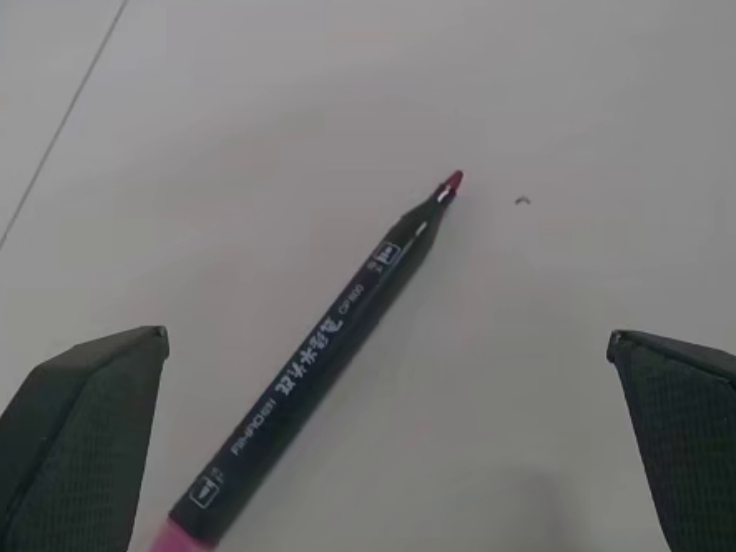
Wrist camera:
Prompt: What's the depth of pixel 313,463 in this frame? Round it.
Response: ~5 in.

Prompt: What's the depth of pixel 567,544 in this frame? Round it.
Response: ~4 in.

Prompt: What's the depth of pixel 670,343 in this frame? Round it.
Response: ~4 in.

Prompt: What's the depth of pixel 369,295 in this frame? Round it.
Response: ~6 in.

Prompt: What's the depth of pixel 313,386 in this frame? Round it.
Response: ~5 in.

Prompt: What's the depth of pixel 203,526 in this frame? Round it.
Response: ~5 in.

